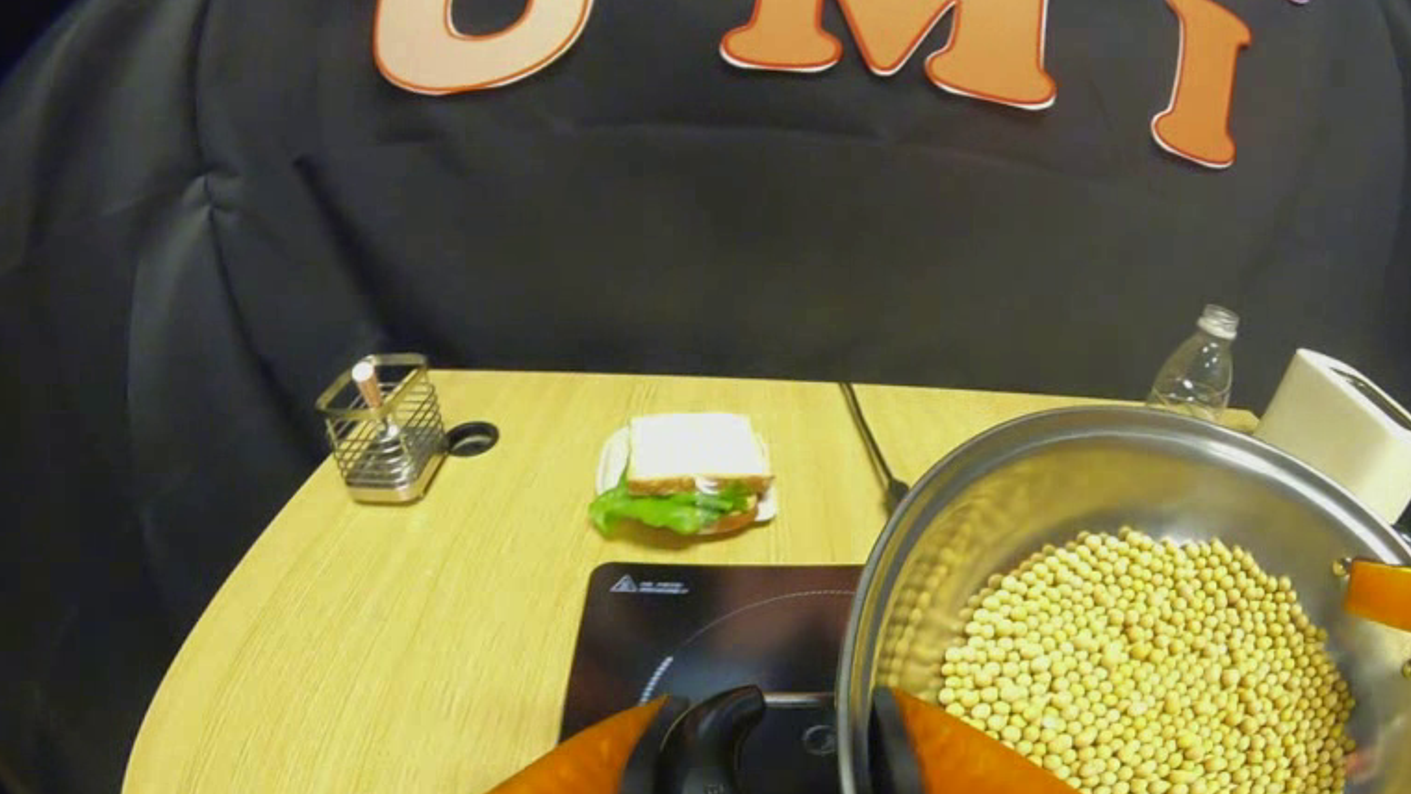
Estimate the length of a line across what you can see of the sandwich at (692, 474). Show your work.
Physical size ≈ 10.7 cm
Endpoints: (622, 474), (772, 474)
Size in pixels = 772 − 622 = 150 px
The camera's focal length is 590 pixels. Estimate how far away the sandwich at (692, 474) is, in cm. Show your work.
Depth = focal length × physical size / size in pixels = 590 × 10.7 / 150 = 42.1 cm
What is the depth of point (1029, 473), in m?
0.196
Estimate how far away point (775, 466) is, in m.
0.496
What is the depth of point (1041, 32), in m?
0.447
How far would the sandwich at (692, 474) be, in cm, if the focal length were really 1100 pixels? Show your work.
Depth = focal length × physical size / size in pixels = 1100 × 10.7 / 150 = 78.5 cm
